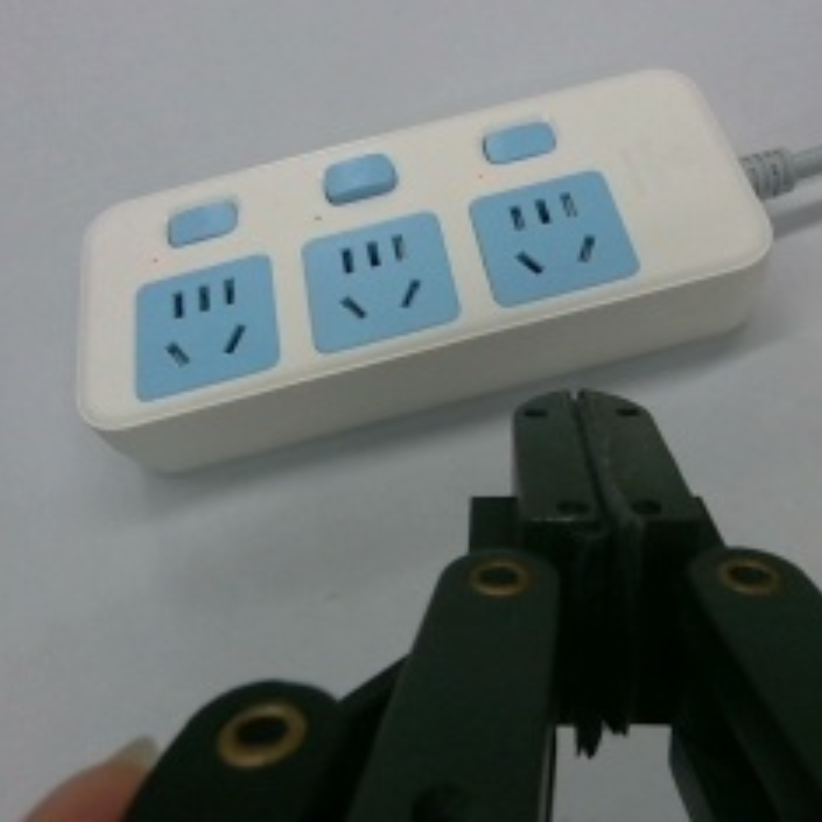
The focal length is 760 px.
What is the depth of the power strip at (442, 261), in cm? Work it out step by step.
Actual size ≈ 16.3 cm
Endpoints: (82, 354), (746, 183)
Size in pixels = √((746 − 82)² + (354 − 183)²) = 686 px
Depth = focal length × actual size ÷ size in pixels = 760 × 16.3 ÷ 686 = 18.1 cm
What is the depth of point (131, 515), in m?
0.19
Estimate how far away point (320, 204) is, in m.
0.19
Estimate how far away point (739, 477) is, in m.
0.18
